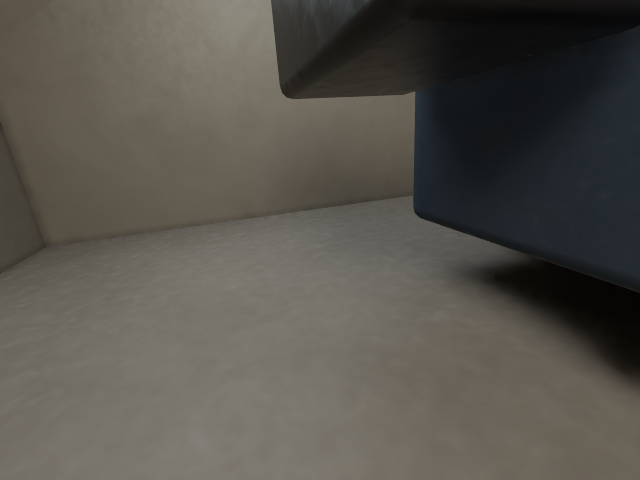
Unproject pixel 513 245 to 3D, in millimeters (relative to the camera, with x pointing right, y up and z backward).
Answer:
(417, -12, -669)

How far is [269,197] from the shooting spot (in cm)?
202.4

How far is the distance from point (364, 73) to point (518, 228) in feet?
1.45

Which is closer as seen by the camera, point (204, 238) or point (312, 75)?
point (312, 75)

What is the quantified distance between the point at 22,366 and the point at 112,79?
1.49 m

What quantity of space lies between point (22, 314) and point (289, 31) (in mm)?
1142

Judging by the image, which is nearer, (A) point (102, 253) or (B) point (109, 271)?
(B) point (109, 271)

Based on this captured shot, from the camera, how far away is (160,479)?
44.8 cm

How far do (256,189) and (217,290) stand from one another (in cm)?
107.4

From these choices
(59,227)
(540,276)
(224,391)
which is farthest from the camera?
(59,227)

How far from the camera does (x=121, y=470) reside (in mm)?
465

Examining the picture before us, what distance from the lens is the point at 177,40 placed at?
1649 millimetres

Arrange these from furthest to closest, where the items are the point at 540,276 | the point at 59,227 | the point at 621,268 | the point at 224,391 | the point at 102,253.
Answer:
the point at 59,227
the point at 102,253
the point at 540,276
the point at 224,391
the point at 621,268

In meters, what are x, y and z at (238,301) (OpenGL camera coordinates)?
(-0.249, -0.188, -0.947)

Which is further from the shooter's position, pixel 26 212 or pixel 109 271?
pixel 26 212

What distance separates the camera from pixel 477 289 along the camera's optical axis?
0.91 meters

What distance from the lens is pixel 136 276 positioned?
120.4cm

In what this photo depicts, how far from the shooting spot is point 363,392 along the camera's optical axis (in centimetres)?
57.3

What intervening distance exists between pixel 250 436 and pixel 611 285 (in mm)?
1021

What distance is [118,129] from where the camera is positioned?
1.68 meters

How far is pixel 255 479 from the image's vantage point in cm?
43.8

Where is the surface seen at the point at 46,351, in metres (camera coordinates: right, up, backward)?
(-0.681, -0.277, -0.772)

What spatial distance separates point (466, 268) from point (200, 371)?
2.838ft
